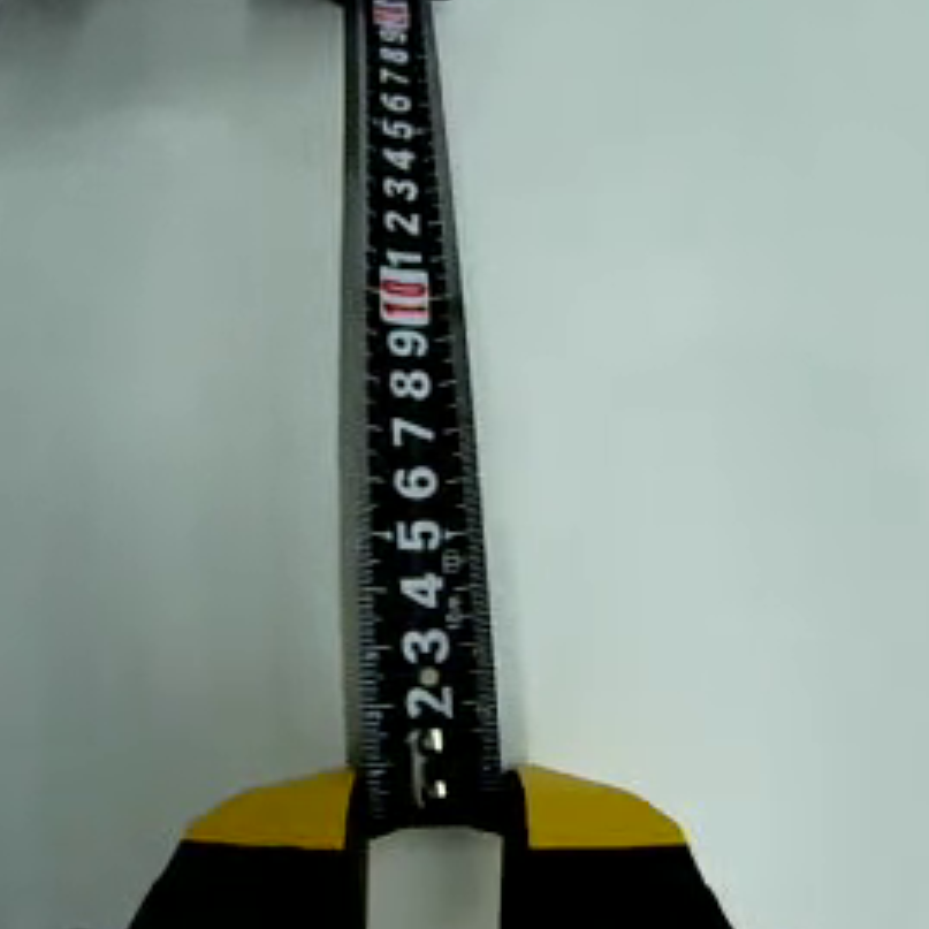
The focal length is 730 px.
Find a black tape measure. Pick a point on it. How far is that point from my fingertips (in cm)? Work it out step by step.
Where the fingertips would meet: pixel (456, 742), depth ≈ 12.5 cm
Black tape measure: pixel (423, 671), depth ≈ 11.3 cm
Forward = object depth - fingertip depth = 11.3 - 12.5 = -1.2 cm
Right of the fingertips ≈ -0.6 cm
Down from the fingertips ≈ -1.9 cm
Distance = √(forward² + right² + down²) = √((-1.2)² + (-0.6)² + (-1.9)²) = 2.3 cm
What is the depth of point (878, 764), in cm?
11.9
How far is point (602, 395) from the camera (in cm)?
14.9
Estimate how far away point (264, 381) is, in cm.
15.3
